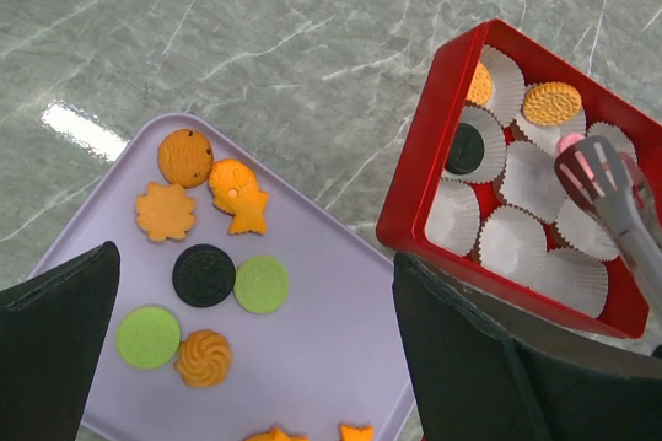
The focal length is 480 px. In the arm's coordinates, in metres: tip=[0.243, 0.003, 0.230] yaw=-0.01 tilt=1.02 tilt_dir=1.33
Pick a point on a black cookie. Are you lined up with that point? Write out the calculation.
Black cookie: pixel (203, 278)
Going straight down, the gripper lands at: (166, 253)
Gap right in the picture ~ 0.025 m
Gap up in the picture ~ -0.018 m
Picture right, in the arm's axes = (cos(yaw), sin(yaw)) = (cos(-0.01), sin(-0.01)) = (1.000, -0.010)
Picture up, in the arm's axes = (-sin(yaw), cos(yaw)) = (0.010, 1.000)
Move = gap right * picture right + gap up * picture up = 0.025 * (1.000, -0.010) + (-0.018) * (0.010, 1.000) = (0.025, -0.018) m
New position = tip + move = (0.243, 0.003) + (0.025, -0.018) = (0.268, -0.015) m
Distance to move = sqrt(0.025**2 + (-0.018)**2) = 0.031 m
Lined up (within 0.02 m)? 0.031 >= 0.02, so no
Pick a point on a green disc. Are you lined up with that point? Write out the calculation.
Green disc: pixel (147, 333)
Going straight down, the gripper lands at: (166, 253)
Gap right in the picture ~ -0.011 m
Gap up in the picture ~ -0.056 m
Picture right, in the arm's axes = (cos(yaw), sin(yaw)) = (cos(-0.01), sin(-0.01)) = (1.000, -0.010)
Picture up, in the arm's axes = (-sin(yaw), cos(yaw)) = (0.010, 1.000)
Move = gap right * picture right + gap up * picture up = -0.011 * (1.000, -0.010) + (-0.056) * (0.010, 1.000) = (-0.012, -0.056) m
New position = tip + move = (0.243, 0.003) + (-0.012, -0.056) = (0.231, -0.053) m
Distance to move = sqrt((-0.012)**2 + (-0.056)**2) = 0.057 m
Lined up (within 0.02 m)? 0.057 >= 0.02, so no
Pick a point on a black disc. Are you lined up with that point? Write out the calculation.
Black disc: pixel (467, 150)
Going straight down, the gripper lands at: (166, 253)
Gap right in the picture ~ 0.259 m
Gap up in the picture ~ 0.093 m
Picture right, in the arm's axes = (cos(yaw), sin(yaw)) = (cos(-0.01), sin(-0.01)) = (1.000, -0.010)
Picture up, in the arm's axes = (-sin(yaw), cos(yaw)) = (0.010, 1.000)
Move = gap right * picture right + gap up * picture up = 0.259 * (1.000, -0.010) + 0.093 * (0.010, 1.000) = (0.260, 0.090) m
New position = tip + move = (0.243, 0.003) + (0.260, 0.090) = (0.503, 0.093) m
Distance to move = sqrt(0.260**2 + 0.090**2) = 0.275 m
Lined up (within 0.02 m)? 0.275 >= 0.02, so no
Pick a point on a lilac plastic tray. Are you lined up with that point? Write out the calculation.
Lilac plastic tray: pixel (319, 364)
Going straight down, the gripper lands at: (166, 253)
Gap right in the picture ~ 0.123 m
Gap up in the picture ~ -0.088 m
Picture right, in the arm's axes = (cos(yaw), sin(yaw)) = (cos(-0.01), sin(-0.01)) = (1.000, -0.010)
Picture up, in the arm's axes = (-sin(yaw), cos(yaw)) = (0.010, 1.000)
Move = gap right * picture right + gap up * picture up = 0.123 * (1.000, -0.010) + (-0.088) * (0.010, 1.000) = (0.122, -0.089) m
New position = tip + move = (0.243, 0.003) + (0.122, -0.089) = (0.365, -0.086) m
Distance to move = sqrt(0.122**2 + (-0.089)**2) = 0.151 m
Lined up (within 0.02 m)? 0.151 >= 0.02, so no
